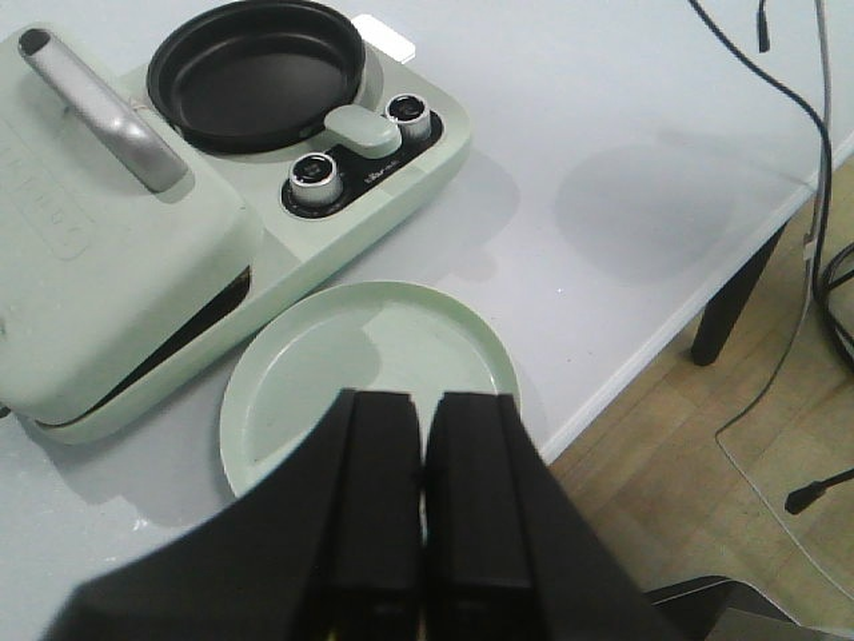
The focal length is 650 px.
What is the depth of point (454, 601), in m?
0.07
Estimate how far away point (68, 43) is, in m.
0.41
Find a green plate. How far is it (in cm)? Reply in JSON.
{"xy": [320, 367], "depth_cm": 43.0}
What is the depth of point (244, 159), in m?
0.47
